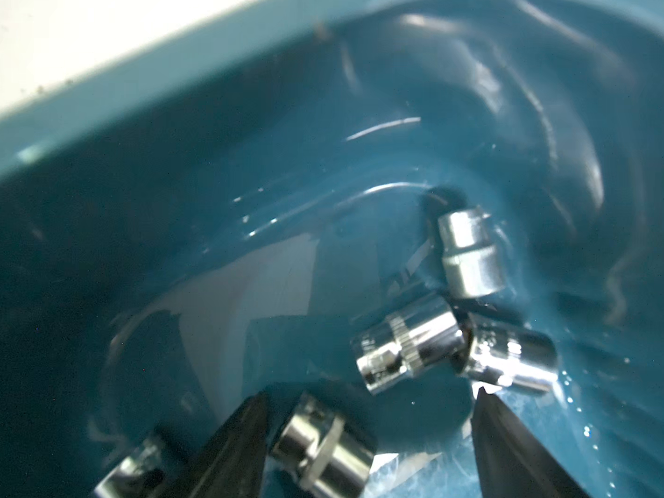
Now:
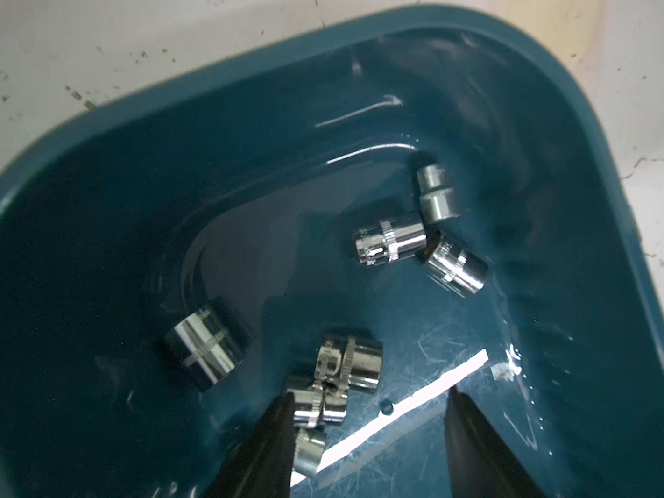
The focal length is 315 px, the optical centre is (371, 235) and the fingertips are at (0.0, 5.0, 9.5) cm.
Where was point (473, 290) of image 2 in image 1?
[543, 388]
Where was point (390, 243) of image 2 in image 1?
[409, 353]
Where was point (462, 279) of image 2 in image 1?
[524, 378]
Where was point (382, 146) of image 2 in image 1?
[381, 187]
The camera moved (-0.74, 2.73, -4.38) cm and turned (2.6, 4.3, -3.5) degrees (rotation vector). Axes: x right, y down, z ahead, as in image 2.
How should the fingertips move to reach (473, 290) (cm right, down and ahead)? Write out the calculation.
Same point in image 1: (543, 388)
Lens distortion: small
With the camera's turn undone = (543, 388) rotated by (-2.6, -4.3, 3.5) degrees = (507, 410)
Shift in y = 410 - 290 = 120 px
Pixels from centre = 410 - 235 = 175 px
Depth = (focal length * move down - pixels from centre * move ahead) / shift = (315 * 2.73 - 175 * (-4.38)) / 120 = (859.95 - (-766.5)) / 120 = 1626.45 / 120 = 13.6 cm
Right of the camera ~ 4.4 cm
Down from the camera ~ 2.2 cm
Offset = (right, down, depth) - fingertips = (4.4, 2.2, 13.6) - (0.0, 5.0, 9.5) = (4.4, -2.8, 4.1) cm
Between the fingers? no
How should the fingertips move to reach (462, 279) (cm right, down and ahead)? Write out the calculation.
Same point in image 1: (524, 378)
Lens distortion: small
With the camera's turn undone = (524, 378) rotated by (-2.6, -4.3, 3.5) degrees = (490, 399)
Shift in y = 399 - 279 = 120 px
Pixels from centre = 399 - 235 = 164 px
Depth = (focal length * move down - pixels from centre * move ahead) / shift = (315 * 2.73 - 164 * (-4.38)) / 120 = (859.95 - (-718.32)) / 120 = 1578.27 / 120 = 13.2 cm
Right of the camera = (x - centre x) * depth / focal length = (462 - 371) * 13.2 / 315 = 3.8 cm
Down from the camera = (y - centre y) * depth / focal length = (279 - 235) * 13.2 / 315 = 1.8 cm
Offset = (right, down, depth) - fingertips = (3.8, 1.8, 13.2) - (0.0, 5.0, 9.5) = (3.8, -3.2, 3.7) cm
Between the fingers? no
